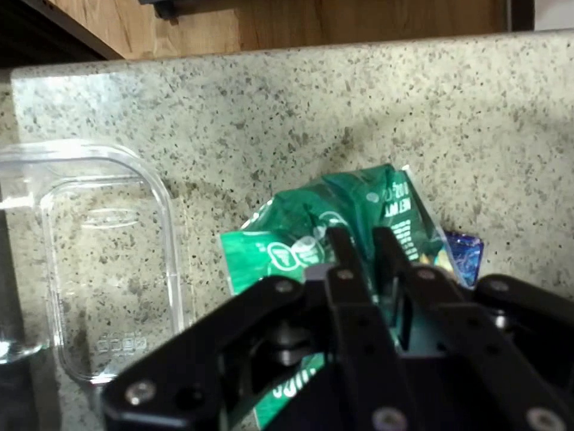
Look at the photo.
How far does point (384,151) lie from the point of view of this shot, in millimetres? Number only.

333

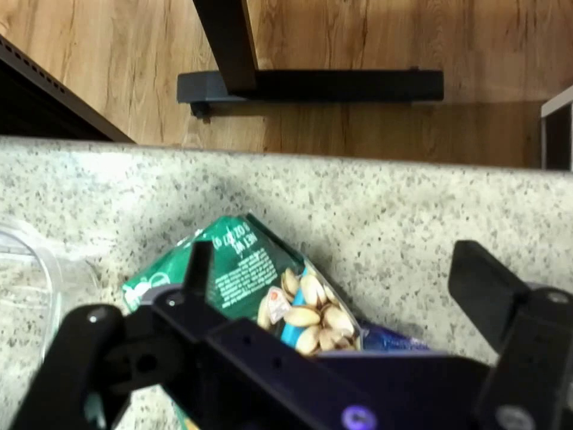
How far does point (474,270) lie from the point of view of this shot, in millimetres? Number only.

150

